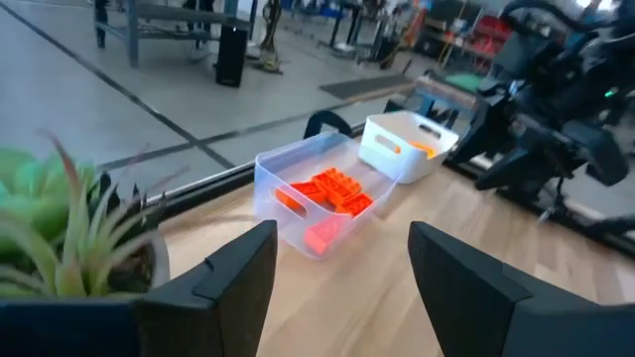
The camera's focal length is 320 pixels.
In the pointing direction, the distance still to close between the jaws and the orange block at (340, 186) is 36.3 centimetres.
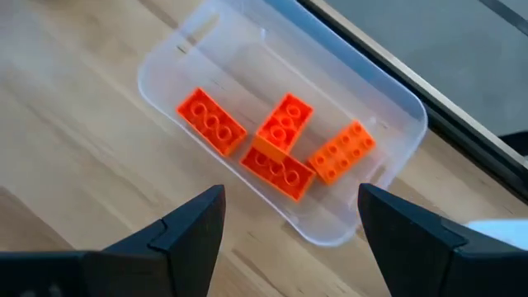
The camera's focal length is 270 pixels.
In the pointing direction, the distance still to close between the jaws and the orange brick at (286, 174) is 13.0 centimetres.
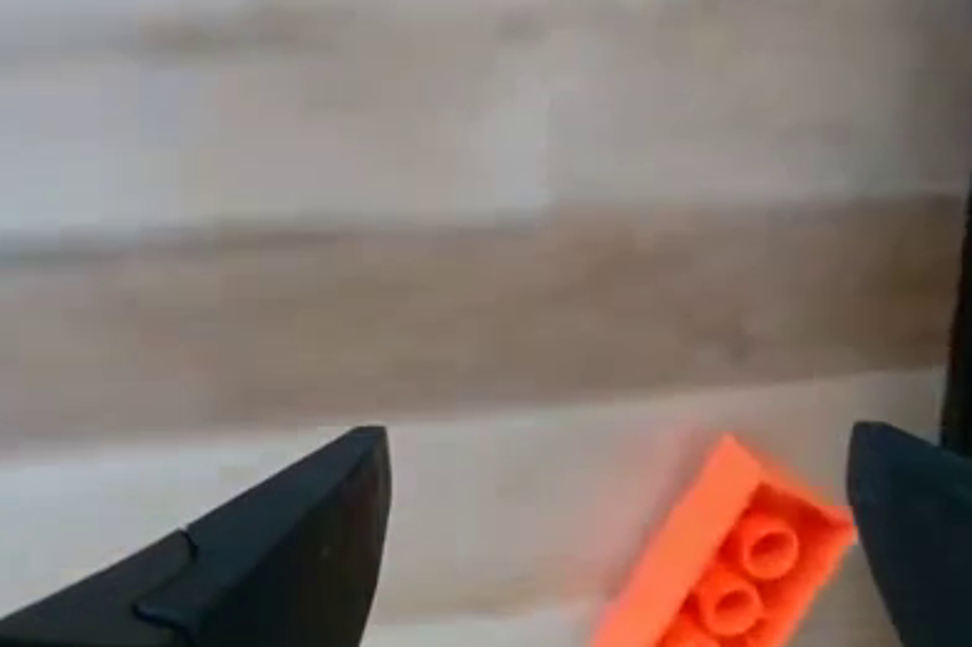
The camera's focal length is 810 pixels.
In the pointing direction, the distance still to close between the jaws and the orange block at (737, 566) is 6.0 centimetres.
